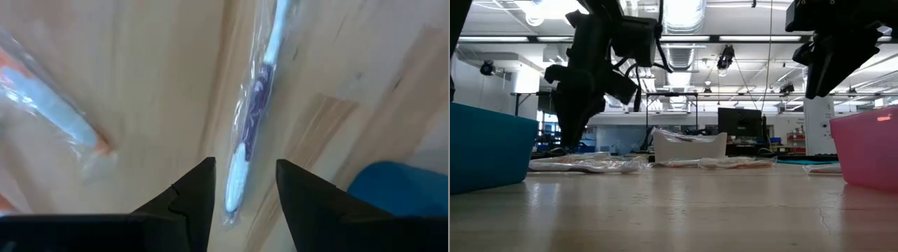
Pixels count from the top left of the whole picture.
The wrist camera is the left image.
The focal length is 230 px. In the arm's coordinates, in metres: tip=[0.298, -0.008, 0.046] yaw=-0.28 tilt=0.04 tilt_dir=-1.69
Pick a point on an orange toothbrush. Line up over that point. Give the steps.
Orange toothbrush: at (58, 112)
Spot straight below the gripper: (241, 135)
Error right in the image ≈ -0.111 m
Error up in the image ≈ 0.017 m
Image right, in the arm's axes = (cos(yaw), sin(yaw)) = (cos(-0.28), sin(-0.28)) = (0.961, -0.276)
Image up, in the arm's axes = (-sin(yaw), cos(yaw)) = (0.276, 0.961)
Move = error right * image right + error up * image up = -0.111 * (0.961, -0.276) + 0.017 * (0.276, 0.961) = (-0.102, 0.047) m
Goal = tip + move = (0.298, -0.008) + (-0.102, 0.047) = (0.196, 0.039) m
Length of the move = sqrt((-0.102)^2 + 0.047^2) = 0.112 m
Already lined up (within 0.02 m)? 0.112 >= 0.02, so no
